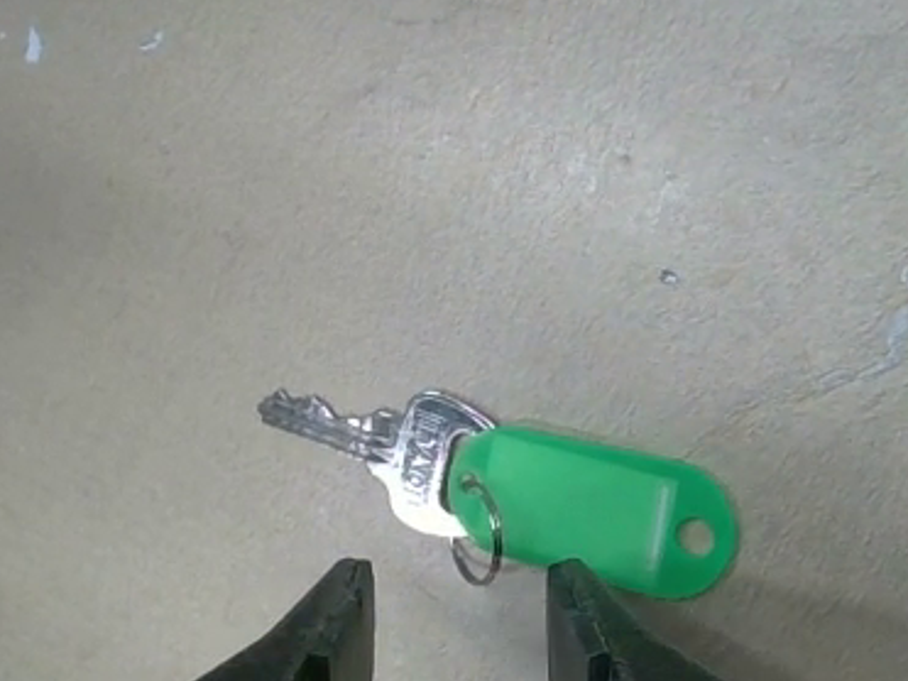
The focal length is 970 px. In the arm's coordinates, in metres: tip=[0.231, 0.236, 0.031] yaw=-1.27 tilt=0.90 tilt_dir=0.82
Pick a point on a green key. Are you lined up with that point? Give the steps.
Green key: at (649, 520)
Where the gripper would land if it went straight down: (511, 559)
Gap right in the image ≈ 0.024 m
Gap up in the image ≈ 0.009 m
Image right, in the arm's axes = (cos(yaw), sin(yaw)) = (cos(-1.27), sin(-1.27)) = (0.296, -0.955)
Image up, in the arm's axes = (-sin(yaw), cos(yaw)) = (0.955, 0.296)
Move = gap right × image right + gap up × image up = 0.024 × (0.296, -0.955) + 0.009 × (0.955, 0.296) = (0.016, -0.020) m
Goal = tip + move = (0.231, 0.236) + (0.016, -0.020) = (0.247, 0.216) m
Distance to move = √(0.016² + (-0.020)²) = 0.026 m
Lined up (within 0.02 m)? 0.026 ≥ 0.02, so no
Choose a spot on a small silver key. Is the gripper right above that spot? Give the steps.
Small silver key: at (405, 447)
Where the gripper would land if it went straight down: (511, 559)
Gap right in the image ≈ -0.024 m
Gap up in the image ≈ 0.018 m
Image right, in the arm's axes = (cos(yaw), sin(yaw)) = (cos(-1.27), sin(-1.27)) = (0.296, -0.955)
Image up, in the arm's axes = (-sin(yaw), cos(yaw)) = (0.955, 0.296)
Move = gap right × image right + gap up × image up = -0.024 × (0.296, -0.955) + 0.018 × (0.955, 0.296) = (0.010, 0.028) m
Goal = tip + move = (0.231, 0.236) + (0.010, 0.028) = (0.241, 0.264) m
Distance to move = √(0.010² + 0.028²) = 0.030 m
Lined up (within 0.02 m)? 0.030 ≥ 0.02, so no
